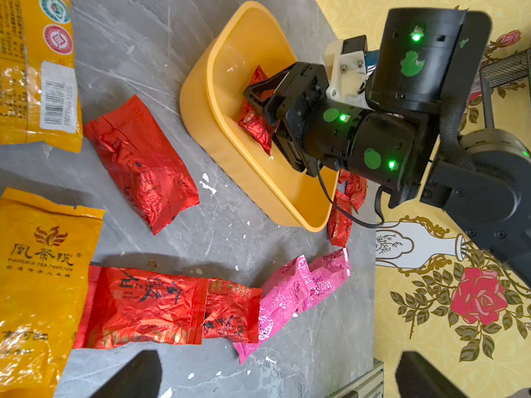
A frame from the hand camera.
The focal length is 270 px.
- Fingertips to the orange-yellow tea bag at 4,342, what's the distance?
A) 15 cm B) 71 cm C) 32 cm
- A) 15 cm
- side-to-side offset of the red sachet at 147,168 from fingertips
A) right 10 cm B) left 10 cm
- B) left 10 cm
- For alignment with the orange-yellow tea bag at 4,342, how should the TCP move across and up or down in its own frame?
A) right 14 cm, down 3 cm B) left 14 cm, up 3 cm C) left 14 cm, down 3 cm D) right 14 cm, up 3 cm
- C) left 14 cm, down 3 cm
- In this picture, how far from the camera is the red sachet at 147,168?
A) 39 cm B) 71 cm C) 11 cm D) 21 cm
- D) 21 cm
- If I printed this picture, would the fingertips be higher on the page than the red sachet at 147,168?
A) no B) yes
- A) no
